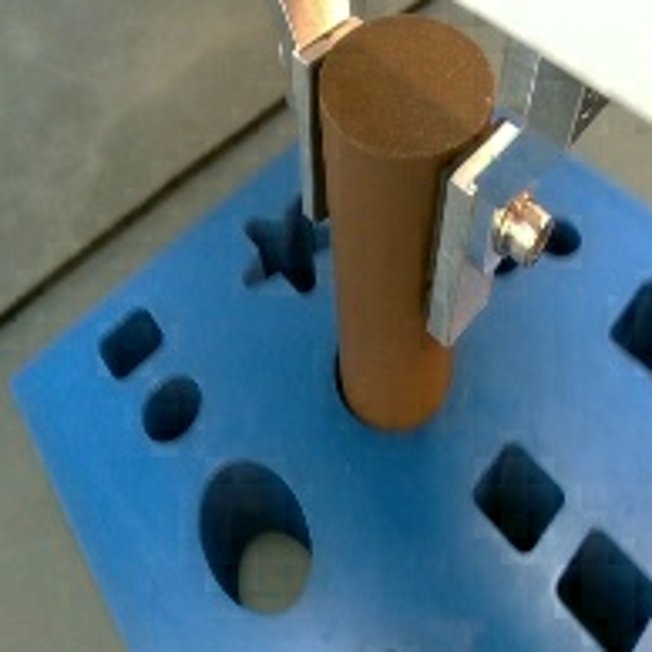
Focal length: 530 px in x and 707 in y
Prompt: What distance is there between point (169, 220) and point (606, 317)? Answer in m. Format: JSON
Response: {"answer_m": 0.243}

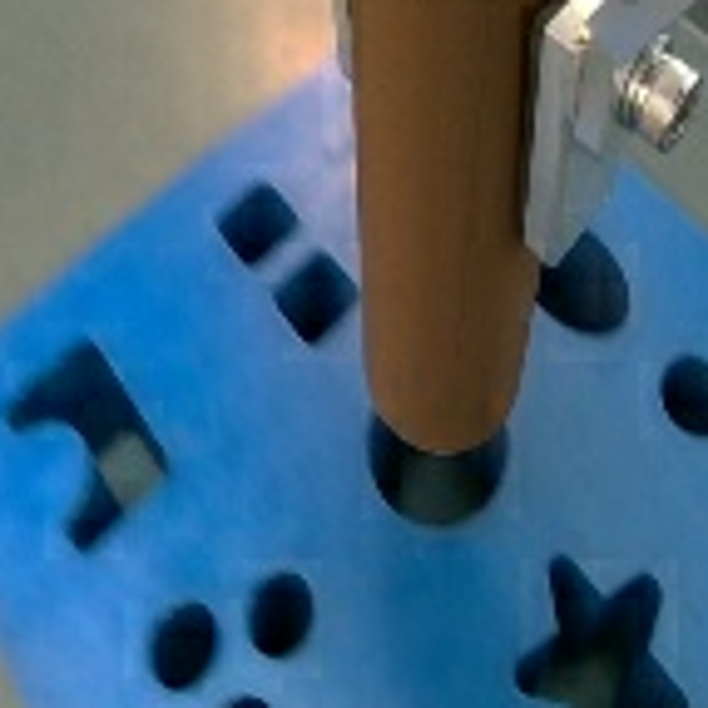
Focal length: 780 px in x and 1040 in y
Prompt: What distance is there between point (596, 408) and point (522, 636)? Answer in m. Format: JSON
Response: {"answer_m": 0.060}

